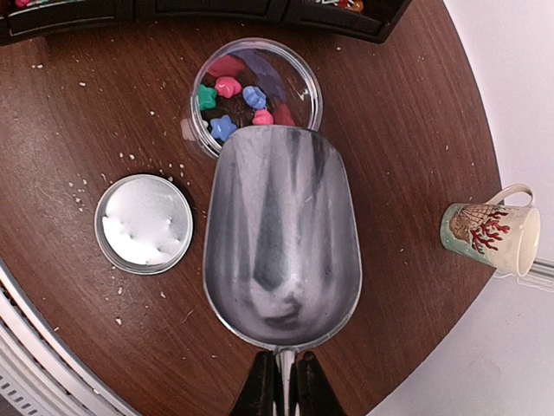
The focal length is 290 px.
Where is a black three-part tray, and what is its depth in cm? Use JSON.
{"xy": [372, 25], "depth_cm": 24.3}
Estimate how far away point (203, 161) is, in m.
0.256
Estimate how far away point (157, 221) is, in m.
0.242
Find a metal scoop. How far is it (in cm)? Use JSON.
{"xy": [283, 264], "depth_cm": 9.9}
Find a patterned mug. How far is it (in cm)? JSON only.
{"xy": [497, 234], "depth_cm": 30.4}
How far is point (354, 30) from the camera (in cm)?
24.8
